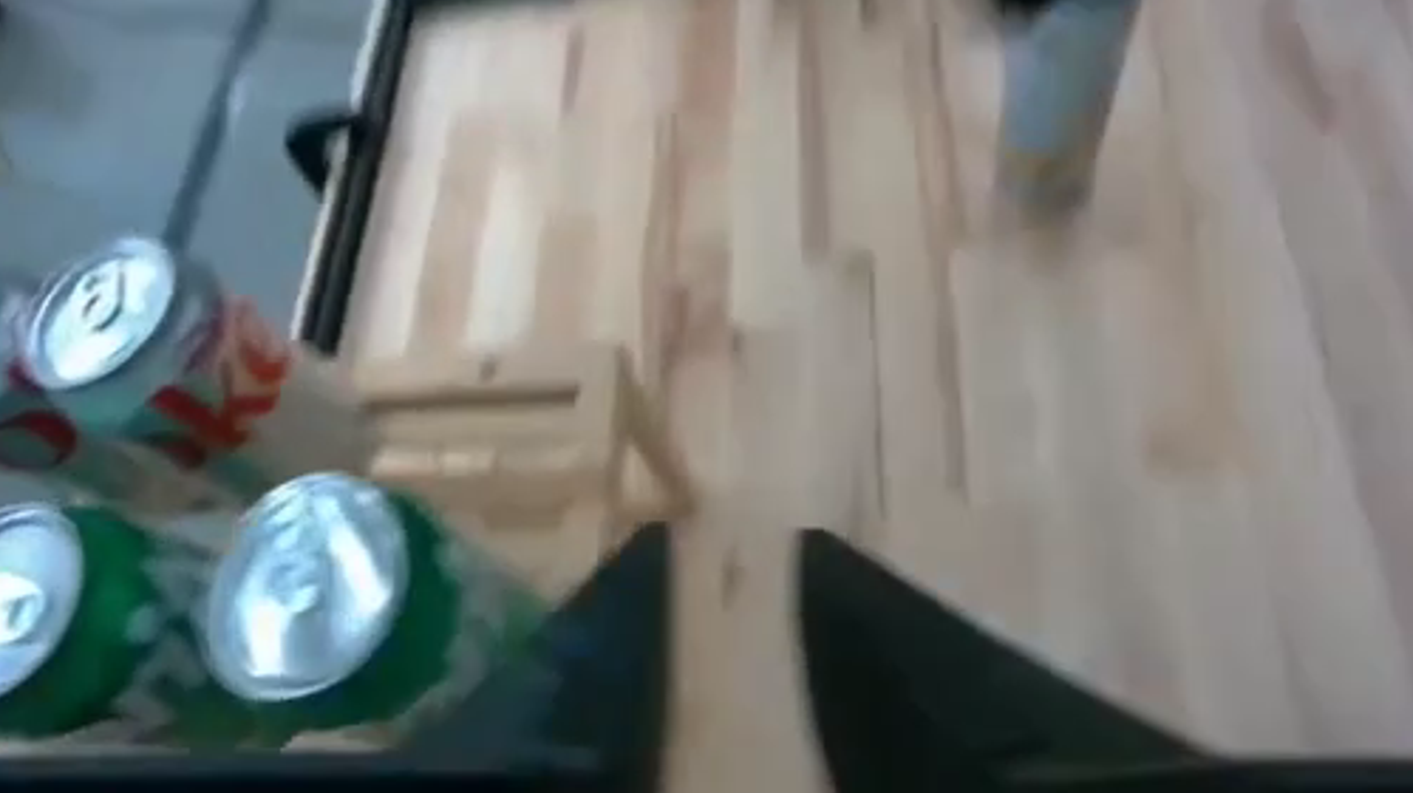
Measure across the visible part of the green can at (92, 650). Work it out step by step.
Real size ≈ 6.1 cm
Edge pixels: (88, 735), (100, 511)
Apparent size = √((100 - 88)² + (735 - 511)²) = 224 px
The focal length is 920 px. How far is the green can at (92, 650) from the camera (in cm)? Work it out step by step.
Depth = focal length · real size / apparent size = 920 · 6.1 / 224 = 25.1 cm
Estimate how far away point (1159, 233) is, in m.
0.520
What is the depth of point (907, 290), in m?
0.543
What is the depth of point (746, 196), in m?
0.601
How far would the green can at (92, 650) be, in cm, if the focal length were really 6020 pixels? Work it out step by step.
Depth = focal length · real size / apparent size = 6020 · 6.1 / 224 = 163.9 cm
